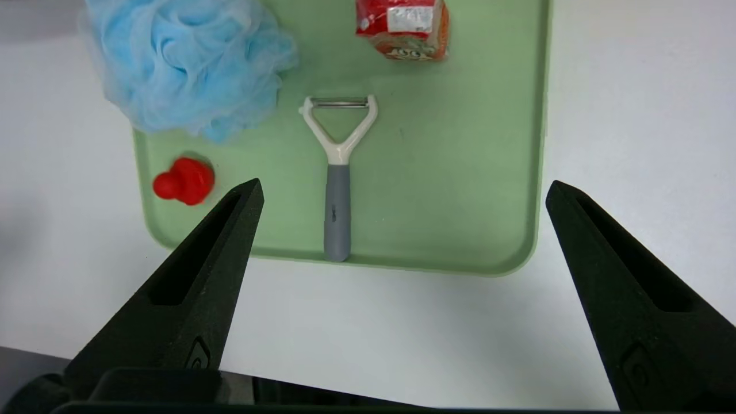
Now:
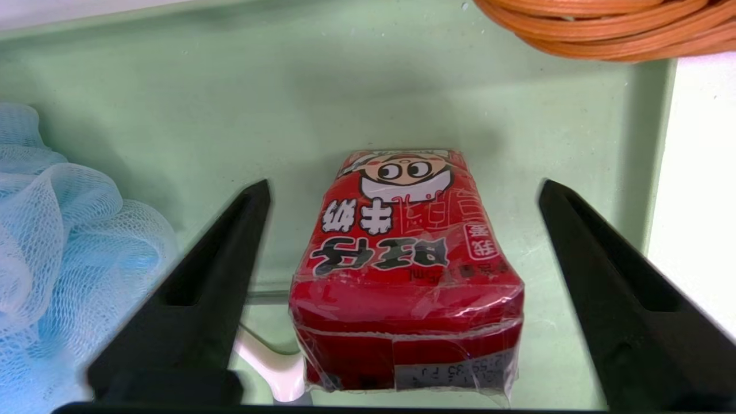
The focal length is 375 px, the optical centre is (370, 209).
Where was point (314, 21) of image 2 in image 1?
out of view
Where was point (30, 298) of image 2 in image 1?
[250, 31]
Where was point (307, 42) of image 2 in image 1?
out of view
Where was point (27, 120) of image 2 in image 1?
out of view
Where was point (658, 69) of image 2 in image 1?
out of view
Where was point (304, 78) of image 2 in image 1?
out of view
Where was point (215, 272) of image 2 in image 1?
on the gripper
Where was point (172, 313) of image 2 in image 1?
on the gripper
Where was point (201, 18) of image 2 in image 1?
out of view
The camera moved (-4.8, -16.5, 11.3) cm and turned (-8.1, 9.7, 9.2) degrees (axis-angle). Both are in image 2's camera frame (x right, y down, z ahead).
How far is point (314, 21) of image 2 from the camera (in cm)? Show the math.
Same point in image 1: out of view, so can't triangulate
Estimated depth ≈ 13.6 cm
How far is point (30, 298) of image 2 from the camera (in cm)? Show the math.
Same point in image 1: (250, 31)
Lens distortion: small
Without the rotation = (250, 31) rotated by (8.1, -9.7, -9.2) degrees = (124, -26)
Parallax in y = -26 − 298 = -324 px
Pixels from centre = -26 − 209 = -235 px
Depth = (focal length × move down − pixels from centre × move ahead) / parallax = (375 × (-16.5) − (-235) × 11.3) / (-324) = (-6187.5 − (-2655.5)) / (-324) = -3532 / (-324) = 10.9 cm
